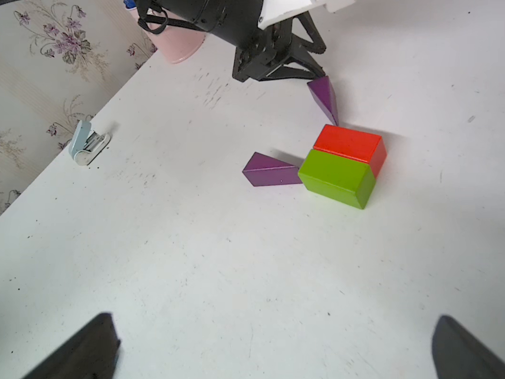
required lateral move for the red block at [362, 146]:
right
camera range to the red block at [362, 146]:
28.7 cm
